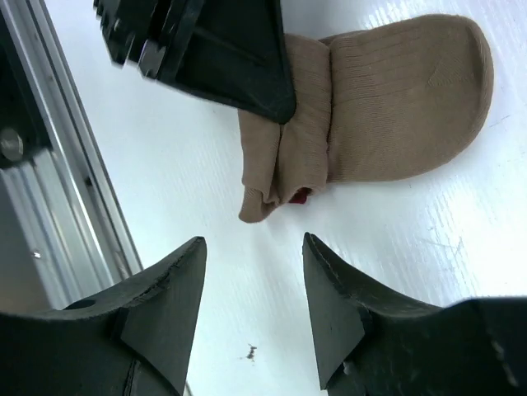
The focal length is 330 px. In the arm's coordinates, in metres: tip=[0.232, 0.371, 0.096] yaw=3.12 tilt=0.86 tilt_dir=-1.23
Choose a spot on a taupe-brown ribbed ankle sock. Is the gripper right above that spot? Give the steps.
Taupe-brown ribbed ankle sock: pixel (410, 87)
Going straight down, the gripper lands at: (298, 220)
Gap right in the image ~ 0.065 m
Gap up in the image ~ 0.074 m
Image right, in the arm's axes = (cos(yaw), sin(yaw)) = (cos(3.12), sin(3.12)) = (-1.000, 0.022)
Image up, in the arm's axes = (-sin(yaw), cos(yaw)) = (-0.022, -1.000)
Move = gap right * image right + gap up * image up = 0.065 * (-1.000, 0.022) + 0.074 * (-0.022, -1.000) = (-0.067, -0.073) m
New position = tip + move = (0.232, 0.371) + (-0.067, -0.073) = (0.165, 0.298) m
Distance to move = sqrt((-0.067)**2 + (-0.073)**2) = 0.099 m
Lined up (within 0.02 m)? 0.099 >= 0.02, so no
